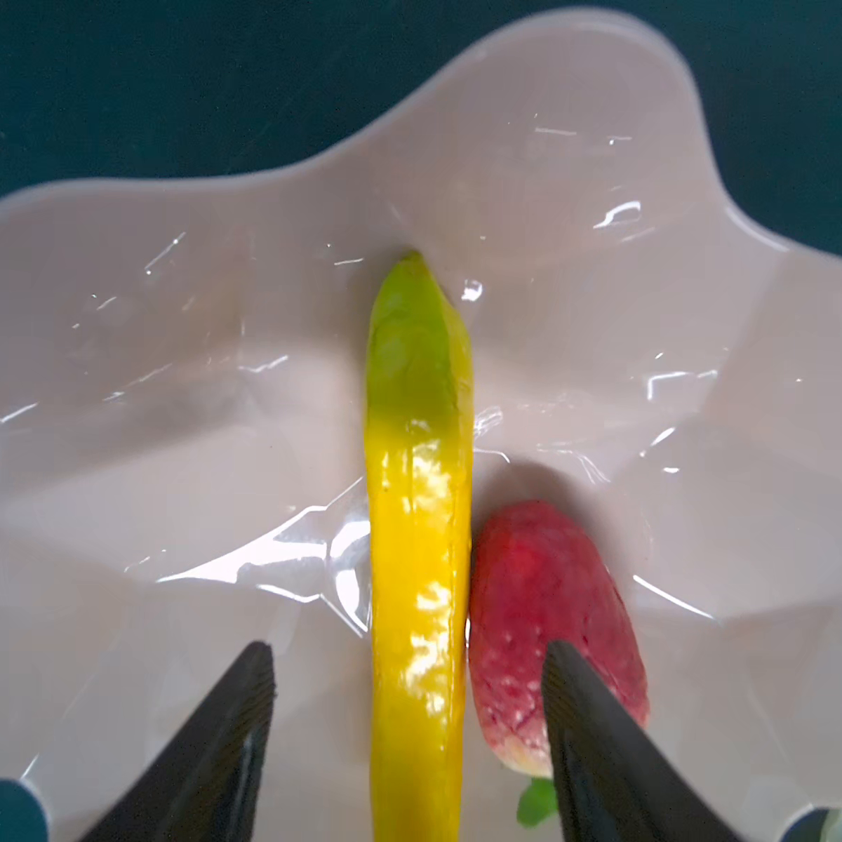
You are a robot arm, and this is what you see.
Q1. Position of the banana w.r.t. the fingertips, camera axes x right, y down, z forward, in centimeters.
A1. [0.2, -2.8, 2.1]

